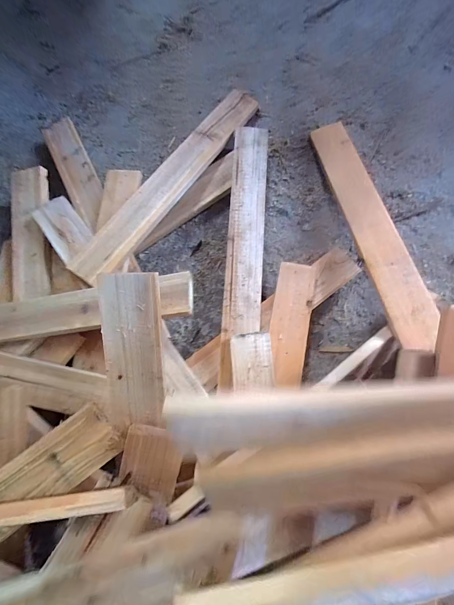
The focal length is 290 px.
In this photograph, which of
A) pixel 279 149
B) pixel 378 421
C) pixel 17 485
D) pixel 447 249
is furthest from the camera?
pixel 279 149

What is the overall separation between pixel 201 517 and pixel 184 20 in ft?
2.957

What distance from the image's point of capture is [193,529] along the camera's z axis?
0.285m

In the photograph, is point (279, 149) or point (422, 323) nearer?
point (422, 323)

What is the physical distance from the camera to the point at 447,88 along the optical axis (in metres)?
0.575

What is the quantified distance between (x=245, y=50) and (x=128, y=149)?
334 mm

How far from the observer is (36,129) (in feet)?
1.997

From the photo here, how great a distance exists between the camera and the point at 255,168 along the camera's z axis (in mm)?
529

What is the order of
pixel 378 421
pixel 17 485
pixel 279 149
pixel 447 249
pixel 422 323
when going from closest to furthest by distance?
pixel 378 421 → pixel 17 485 → pixel 422 323 → pixel 447 249 → pixel 279 149

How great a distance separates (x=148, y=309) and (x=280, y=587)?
0.262 m

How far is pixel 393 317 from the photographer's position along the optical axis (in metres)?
0.420

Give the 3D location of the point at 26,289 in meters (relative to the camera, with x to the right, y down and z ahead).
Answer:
(-0.342, -0.023, 0.492)

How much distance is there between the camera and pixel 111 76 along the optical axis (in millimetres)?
611

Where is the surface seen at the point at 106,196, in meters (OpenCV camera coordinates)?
(-0.216, -0.190, 0.517)

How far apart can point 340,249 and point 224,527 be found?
1.491 ft

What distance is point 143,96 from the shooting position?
602 mm

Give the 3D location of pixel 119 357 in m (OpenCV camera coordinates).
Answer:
(-0.117, 0.060, 0.314)

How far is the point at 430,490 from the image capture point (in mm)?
237

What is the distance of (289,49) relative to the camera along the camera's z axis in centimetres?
61.5

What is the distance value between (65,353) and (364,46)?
32.71 inches

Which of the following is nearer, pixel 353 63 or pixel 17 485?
pixel 17 485

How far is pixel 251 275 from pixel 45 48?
0.661 m

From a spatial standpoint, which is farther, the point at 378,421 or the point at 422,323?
the point at 422,323
